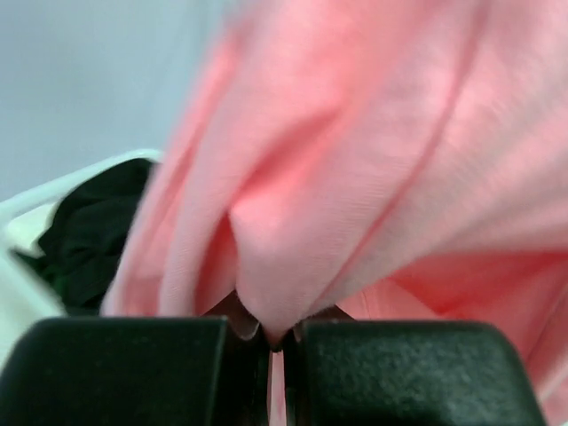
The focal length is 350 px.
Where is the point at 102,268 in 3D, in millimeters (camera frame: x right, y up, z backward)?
(-167, -48, -314)

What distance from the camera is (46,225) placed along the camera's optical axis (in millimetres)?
379

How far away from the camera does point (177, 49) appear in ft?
1.681

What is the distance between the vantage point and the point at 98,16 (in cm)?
43.7

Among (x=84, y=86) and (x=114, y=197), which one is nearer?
(x=114, y=197)

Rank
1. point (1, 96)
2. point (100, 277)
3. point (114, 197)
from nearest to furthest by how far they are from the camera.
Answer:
point (100, 277) < point (114, 197) < point (1, 96)

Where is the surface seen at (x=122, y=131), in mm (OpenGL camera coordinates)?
(-253, 131, -535)

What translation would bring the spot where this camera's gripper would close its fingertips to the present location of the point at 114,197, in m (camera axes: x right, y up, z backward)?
(-0.165, 0.038, -0.187)

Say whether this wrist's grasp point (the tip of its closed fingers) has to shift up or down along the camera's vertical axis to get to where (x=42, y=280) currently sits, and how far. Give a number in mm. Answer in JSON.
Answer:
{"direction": "down", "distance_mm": 47}

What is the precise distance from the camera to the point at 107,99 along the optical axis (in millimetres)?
497

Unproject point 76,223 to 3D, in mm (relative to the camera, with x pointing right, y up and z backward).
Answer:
(-204, -7, -336)

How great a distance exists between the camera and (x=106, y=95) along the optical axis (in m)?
0.493

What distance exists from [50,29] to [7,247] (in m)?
0.266

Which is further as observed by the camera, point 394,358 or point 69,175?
point 69,175

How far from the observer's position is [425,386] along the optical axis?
1.21 inches

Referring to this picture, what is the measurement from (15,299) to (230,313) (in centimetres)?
37.5

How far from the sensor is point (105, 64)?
47.1 centimetres

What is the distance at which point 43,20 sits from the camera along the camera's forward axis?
41.2 cm

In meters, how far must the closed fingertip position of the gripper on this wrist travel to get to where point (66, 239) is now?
0.292

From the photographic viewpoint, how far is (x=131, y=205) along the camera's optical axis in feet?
1.066

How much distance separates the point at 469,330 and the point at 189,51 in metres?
0.580

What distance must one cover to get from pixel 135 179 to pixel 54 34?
23.9 cm

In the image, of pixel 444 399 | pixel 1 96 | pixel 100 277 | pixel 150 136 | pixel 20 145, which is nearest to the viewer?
pixel 444 399

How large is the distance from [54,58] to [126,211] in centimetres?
27.0

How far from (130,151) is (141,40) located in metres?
0.169

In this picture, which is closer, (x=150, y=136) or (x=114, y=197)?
(x=114, y=197)

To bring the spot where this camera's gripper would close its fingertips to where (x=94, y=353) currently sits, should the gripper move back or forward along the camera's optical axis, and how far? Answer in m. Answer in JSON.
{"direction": "back", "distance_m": 0.117}
